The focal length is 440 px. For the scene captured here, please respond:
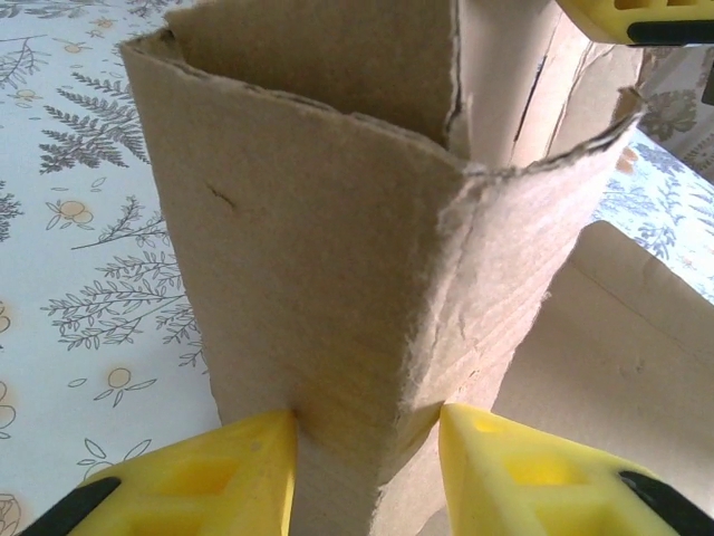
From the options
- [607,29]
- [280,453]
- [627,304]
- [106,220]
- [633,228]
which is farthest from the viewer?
[633,228]

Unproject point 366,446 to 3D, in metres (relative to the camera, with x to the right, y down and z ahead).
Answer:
(0.001, 0.035, 0.084)

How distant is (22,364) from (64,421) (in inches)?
1.15

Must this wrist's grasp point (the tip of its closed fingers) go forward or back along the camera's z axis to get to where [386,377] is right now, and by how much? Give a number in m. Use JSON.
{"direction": "back", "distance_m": 0.023}

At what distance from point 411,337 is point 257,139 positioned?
0.036m

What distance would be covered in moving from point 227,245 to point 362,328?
2.9cm

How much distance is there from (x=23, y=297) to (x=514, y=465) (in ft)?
0.664

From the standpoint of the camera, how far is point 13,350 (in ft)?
0.555

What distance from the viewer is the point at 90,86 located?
0.881ft

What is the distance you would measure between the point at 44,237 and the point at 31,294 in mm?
31

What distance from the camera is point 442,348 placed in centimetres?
7.0

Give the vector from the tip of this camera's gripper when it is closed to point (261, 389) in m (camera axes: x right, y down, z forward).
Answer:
(-0.025, -0.007, 0.006)

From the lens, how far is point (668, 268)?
15.10 inches

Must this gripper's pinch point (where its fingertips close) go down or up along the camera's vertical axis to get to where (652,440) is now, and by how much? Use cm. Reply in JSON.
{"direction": "down", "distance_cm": 6.8}

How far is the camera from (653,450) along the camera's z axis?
25.3cm

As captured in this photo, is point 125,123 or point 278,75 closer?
point 278,75

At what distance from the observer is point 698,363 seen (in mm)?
318

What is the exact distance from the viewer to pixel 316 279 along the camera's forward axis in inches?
2.66

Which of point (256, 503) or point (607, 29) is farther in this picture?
point (607, 29)

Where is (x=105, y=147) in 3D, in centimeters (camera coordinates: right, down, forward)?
(-14.5, -6.8, 24.4)

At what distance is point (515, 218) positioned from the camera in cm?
6.1

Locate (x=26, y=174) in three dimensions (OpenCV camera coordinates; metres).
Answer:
(-0.168, -0.047, 0.216)

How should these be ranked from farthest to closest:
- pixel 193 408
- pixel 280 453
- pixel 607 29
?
pixel 193 408
pixel 607 29
pixel 280 453

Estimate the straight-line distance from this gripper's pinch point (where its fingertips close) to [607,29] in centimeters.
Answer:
14.2

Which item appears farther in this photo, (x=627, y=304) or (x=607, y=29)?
(x=627, y=304)

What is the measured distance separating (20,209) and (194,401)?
127mm

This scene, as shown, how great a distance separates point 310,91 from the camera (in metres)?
0.064
